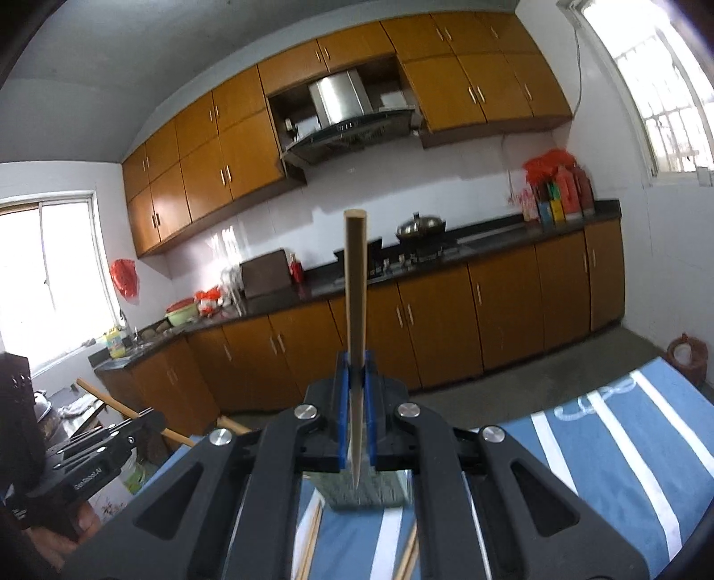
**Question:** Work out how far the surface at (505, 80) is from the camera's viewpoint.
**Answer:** It's roughly 1.16 m from the lens.

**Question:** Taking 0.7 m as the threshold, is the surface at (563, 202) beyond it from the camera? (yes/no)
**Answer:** yes

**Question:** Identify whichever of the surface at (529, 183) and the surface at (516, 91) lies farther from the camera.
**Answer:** I'd go with the surface at (529, 183).

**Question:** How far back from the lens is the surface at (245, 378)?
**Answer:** 1.68 m.

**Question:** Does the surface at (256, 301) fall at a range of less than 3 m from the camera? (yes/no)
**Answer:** yes

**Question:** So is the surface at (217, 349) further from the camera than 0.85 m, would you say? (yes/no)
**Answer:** yes

